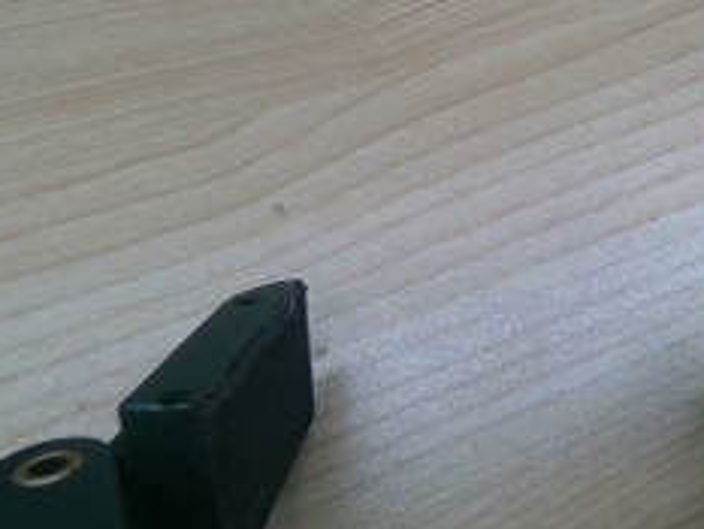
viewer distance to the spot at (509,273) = 4.7 in
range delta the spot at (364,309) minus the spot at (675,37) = -0.9 in
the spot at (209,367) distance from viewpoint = 2.9 in
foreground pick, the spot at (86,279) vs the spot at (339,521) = the spot at (339,521)
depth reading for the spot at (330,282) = 4.8 in
